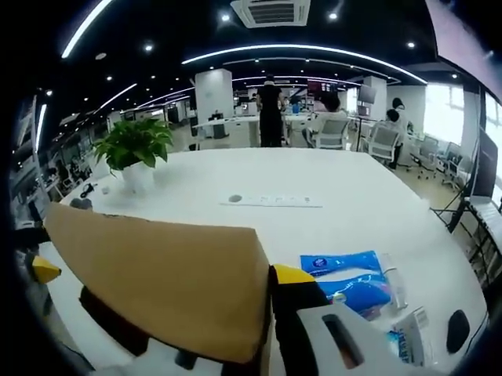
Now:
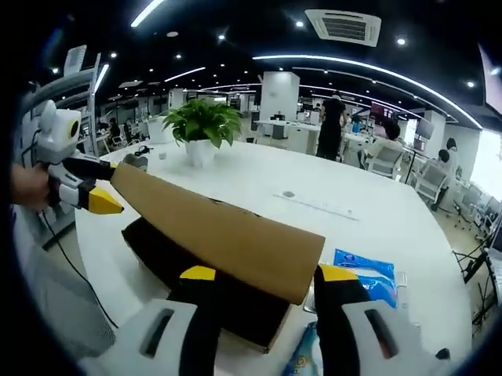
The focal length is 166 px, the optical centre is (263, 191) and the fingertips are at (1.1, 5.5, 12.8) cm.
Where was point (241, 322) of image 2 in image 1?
out of view
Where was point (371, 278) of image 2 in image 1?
[351, 280]
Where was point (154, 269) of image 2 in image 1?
[117, 337]
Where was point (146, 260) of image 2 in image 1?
[106, 329]
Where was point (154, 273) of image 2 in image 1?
[119, 342]
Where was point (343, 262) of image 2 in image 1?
[314, 270]
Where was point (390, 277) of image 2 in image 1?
[375, 269]
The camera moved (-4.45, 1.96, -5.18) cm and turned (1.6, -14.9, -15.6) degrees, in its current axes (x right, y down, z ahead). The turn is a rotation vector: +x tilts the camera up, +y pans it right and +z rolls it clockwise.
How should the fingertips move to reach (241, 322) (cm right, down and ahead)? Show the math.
In image 1: out of view, so can't triangulate
Estimated depth ≈ 12.5 cm
Right of the camera ≈ -2.2 cm
Down from the camera ≈ 13.1 cm
Offset = (right, down, depth) - fingertips = (-2.2, 13.1, 12.5) - (1.1, 5.5, 12.8) = (-3.3, 7.6, -0.3) cm
Between the fingers? no
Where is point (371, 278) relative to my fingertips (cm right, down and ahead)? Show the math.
In image 1: (351, 280)
Lens distortion: noticeable, but triangulation still works here
Without the rotation = (351, 280) rotated by (-1.6, 14.9, 15.6) degrees = (382, 334)
Disparity in y = 334 - 278 = 56 px
Pixels from centre = 334 - 191 = 143 px
Depth = (focal length · move down - pixels from centre · move ahead) / disparity = (166 · 1.96 - 143 · (-5.18)) / 56 = (325.36 - (-740.74)) / 56 = 1066.1 / 56 = 19.0 cm
Right of the camera ≈ 16.7 cm
Down from the camera ≈ 13.5 cm
Offset = (right, down, depth) - fingertips = (16.7, 13.5, 19.0) - (1.1, 5.5, 12.8) = (15.6, 8.0, 6.2) cm
Between the fingers? no
